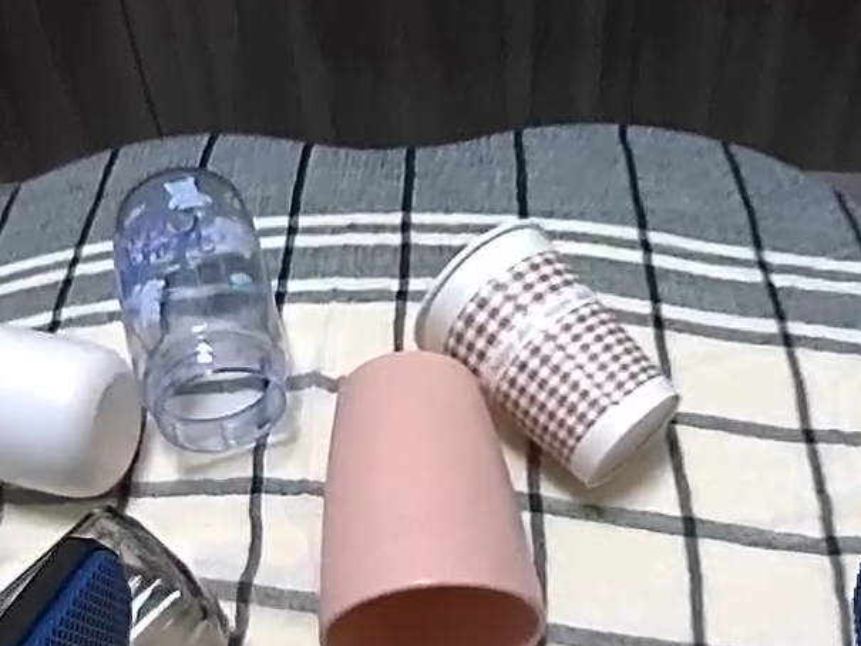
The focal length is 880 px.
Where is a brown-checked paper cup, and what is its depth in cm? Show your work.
Location: (552, 359)
Edges: (455, 257), (626, 458)
Size in pixels = √((626 - 455)² + (458 - 257)²) = 264 px
Real size ≈ 10.2 cm
Depth = focal length · real size / size in pixels = 880 · 10.2 / 264 = 34.0 cm
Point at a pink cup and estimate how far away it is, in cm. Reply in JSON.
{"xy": [426, 564], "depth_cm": 25.9}
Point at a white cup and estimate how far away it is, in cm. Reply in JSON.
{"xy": [39, 410], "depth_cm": 31.1}
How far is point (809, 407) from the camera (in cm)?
37.4
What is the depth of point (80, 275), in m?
0.445
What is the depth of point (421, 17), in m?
0.955
